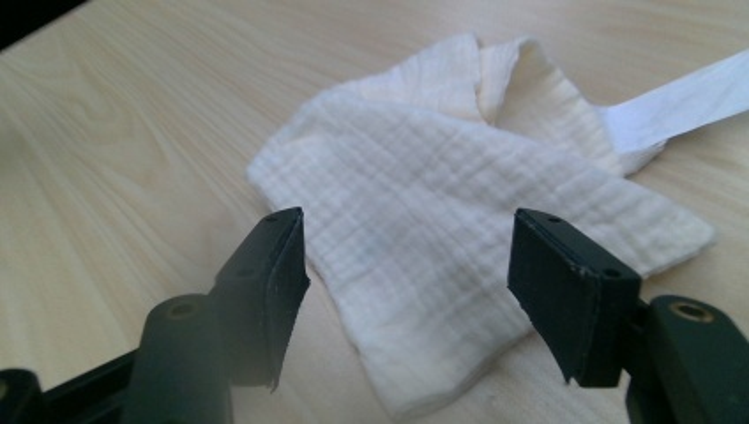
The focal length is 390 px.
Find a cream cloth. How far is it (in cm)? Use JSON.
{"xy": [407, 242], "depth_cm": 17.8}
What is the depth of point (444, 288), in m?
0.165
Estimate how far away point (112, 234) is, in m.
0.217
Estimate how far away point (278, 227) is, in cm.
8.9
